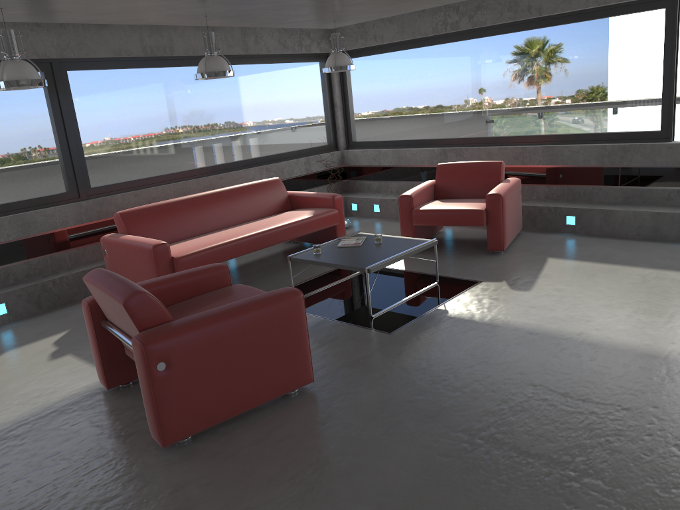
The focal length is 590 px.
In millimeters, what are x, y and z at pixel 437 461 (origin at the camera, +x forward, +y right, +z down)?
(2910, 481, 1019)

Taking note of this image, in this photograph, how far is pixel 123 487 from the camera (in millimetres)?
2959

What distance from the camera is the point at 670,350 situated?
3.79 meters

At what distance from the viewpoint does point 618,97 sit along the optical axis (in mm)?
6672

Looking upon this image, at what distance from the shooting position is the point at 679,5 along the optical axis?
608 cm

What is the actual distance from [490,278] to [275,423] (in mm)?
2889

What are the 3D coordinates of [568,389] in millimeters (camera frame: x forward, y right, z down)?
(3450, 1336, 788)

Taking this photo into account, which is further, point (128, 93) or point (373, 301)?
point (128, 93)

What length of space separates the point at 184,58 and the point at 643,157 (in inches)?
215

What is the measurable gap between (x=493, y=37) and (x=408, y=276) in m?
3.61

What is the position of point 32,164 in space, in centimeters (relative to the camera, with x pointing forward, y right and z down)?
(614, -320, -95)

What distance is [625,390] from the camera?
3373 millimetres

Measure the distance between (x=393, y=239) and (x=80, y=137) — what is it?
11.9 ft

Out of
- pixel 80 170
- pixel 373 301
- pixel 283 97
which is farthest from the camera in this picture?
pixel 283 97

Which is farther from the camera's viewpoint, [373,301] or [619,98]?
[619,98]

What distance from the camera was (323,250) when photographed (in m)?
5.49

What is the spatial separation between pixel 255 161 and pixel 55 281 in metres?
3.26

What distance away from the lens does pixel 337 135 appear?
9388mm

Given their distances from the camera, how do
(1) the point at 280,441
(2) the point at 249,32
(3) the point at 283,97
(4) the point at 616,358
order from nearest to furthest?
(1) the point at 280,441
(4) the point at 616,358
(2) the point at 249,32
(3) the point at 283,97

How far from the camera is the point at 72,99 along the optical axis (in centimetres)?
632

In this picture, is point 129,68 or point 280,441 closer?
point 280,441

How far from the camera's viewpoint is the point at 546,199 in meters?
7.35

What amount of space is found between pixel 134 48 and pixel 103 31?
374 mm
